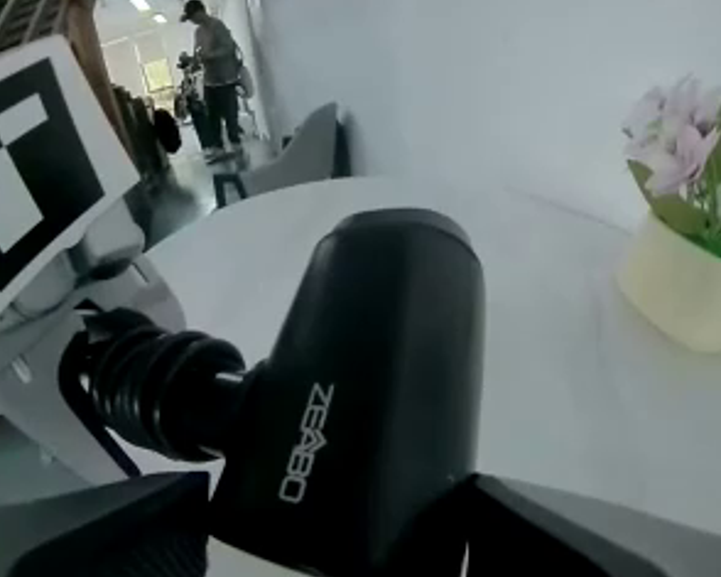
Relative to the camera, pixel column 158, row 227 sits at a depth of 250.4 centimeters.
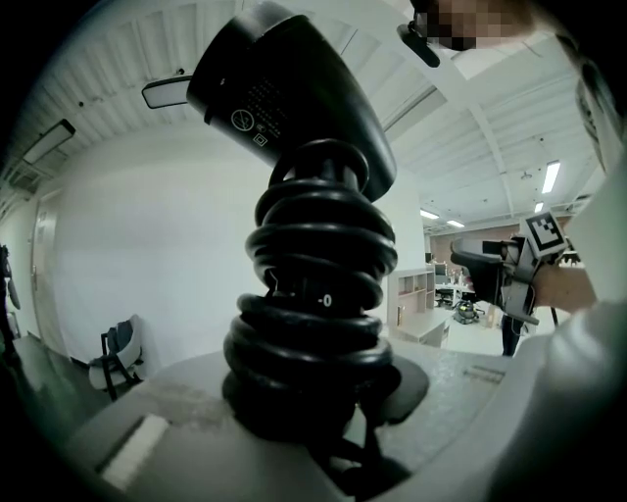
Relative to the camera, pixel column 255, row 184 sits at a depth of 111.4 centimeters.
